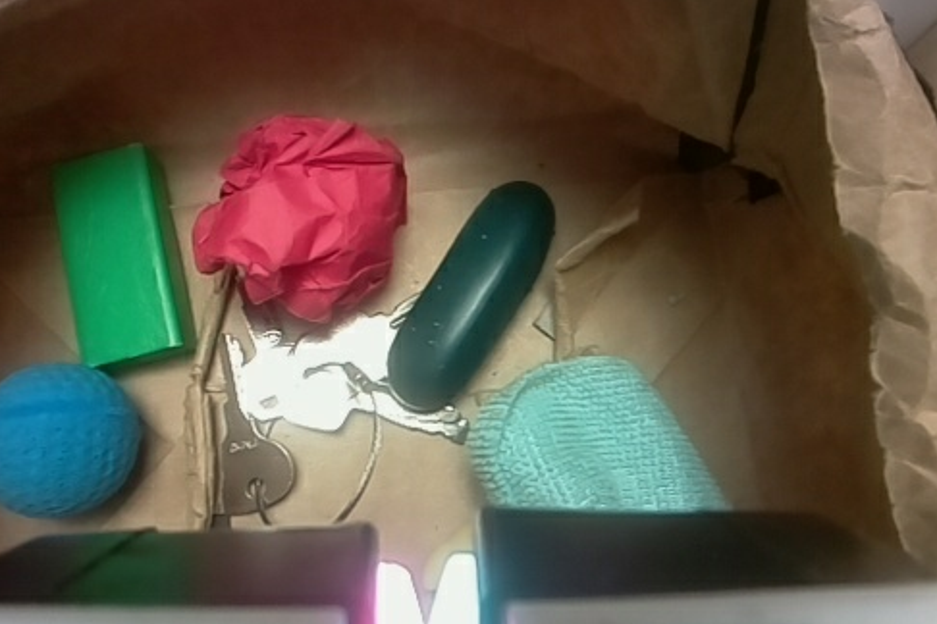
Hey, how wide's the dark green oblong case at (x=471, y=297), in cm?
~2.6 centimetres.
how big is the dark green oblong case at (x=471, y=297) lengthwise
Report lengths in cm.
~7.2 centimetres.
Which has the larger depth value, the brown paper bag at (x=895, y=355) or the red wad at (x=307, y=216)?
The red wad.
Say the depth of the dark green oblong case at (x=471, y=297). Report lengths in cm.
~17.4 centimetres.
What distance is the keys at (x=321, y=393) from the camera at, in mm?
~190 millimetres.
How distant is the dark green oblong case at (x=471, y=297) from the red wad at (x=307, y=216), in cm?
~4.9 centimetres.
